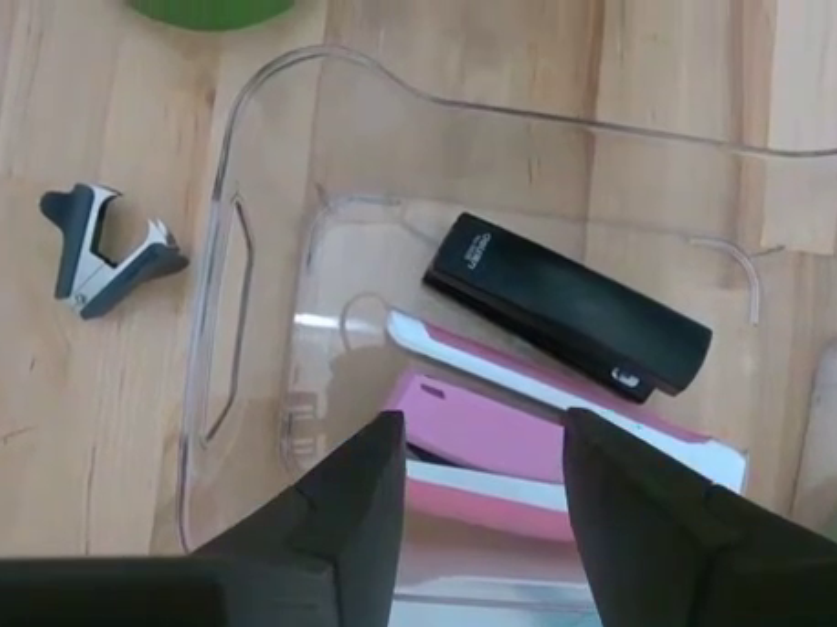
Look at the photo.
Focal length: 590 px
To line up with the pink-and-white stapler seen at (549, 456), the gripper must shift right.
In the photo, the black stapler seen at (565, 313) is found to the right of the gripper.
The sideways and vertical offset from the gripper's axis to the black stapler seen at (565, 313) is 1.7 inches right and 0.8 inches down.
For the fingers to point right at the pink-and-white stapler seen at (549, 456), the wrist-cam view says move down.
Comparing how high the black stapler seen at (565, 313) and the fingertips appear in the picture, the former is higher.
